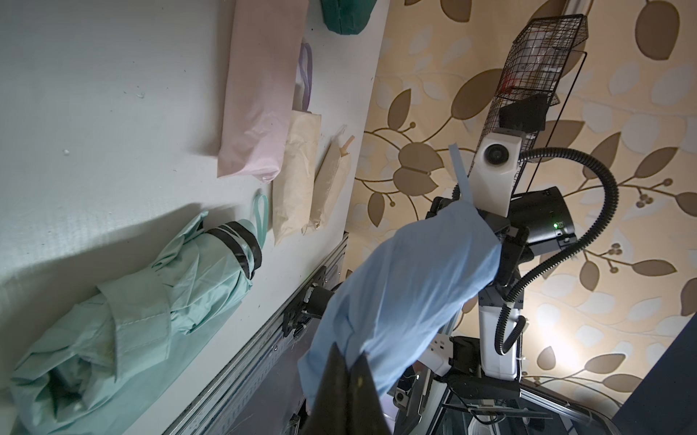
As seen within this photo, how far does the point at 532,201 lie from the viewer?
320mm

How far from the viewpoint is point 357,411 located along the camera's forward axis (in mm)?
62

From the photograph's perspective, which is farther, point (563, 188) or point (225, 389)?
point (563, 188)

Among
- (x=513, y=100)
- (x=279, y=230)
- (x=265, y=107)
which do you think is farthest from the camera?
(x=513, y=100)

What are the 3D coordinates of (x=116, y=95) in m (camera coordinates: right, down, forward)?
(-0.141, -0.069, 0.148)

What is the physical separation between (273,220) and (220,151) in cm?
13.1

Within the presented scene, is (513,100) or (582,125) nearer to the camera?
(513,100)

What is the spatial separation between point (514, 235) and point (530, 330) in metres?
0.674

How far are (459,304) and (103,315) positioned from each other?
195 millimetres

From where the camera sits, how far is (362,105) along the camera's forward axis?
0.606 meters

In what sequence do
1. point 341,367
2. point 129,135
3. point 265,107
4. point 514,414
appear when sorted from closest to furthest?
1. point 341,367
2. point 129,135
3. point 265,107
4. point 514,414

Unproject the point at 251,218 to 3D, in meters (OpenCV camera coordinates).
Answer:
(-0.121, 0.002, 0.308)

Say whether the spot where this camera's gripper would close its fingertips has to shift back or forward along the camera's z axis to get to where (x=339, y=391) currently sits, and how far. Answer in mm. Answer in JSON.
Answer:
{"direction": "back", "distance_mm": 26}

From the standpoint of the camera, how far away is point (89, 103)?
137 mm

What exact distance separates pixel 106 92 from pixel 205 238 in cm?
11.3

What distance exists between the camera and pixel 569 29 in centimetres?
44.8

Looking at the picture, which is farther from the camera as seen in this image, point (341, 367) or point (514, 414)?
point (514, 414)

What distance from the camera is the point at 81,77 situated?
13.1 centimetres

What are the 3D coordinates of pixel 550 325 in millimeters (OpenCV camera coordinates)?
(612, 306, 728)

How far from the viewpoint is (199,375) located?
0.297 m

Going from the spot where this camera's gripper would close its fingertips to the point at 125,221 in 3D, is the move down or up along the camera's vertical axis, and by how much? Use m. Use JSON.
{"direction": "up", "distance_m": 0.047}

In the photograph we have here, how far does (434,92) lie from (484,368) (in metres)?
0.629

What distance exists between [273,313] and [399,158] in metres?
0.542

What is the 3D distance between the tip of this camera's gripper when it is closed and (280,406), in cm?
70.1

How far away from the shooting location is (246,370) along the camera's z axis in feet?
1.309

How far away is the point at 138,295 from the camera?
15.5 cm

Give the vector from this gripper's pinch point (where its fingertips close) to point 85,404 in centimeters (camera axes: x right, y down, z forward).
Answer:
(-14.2, 4.4, 3.6)
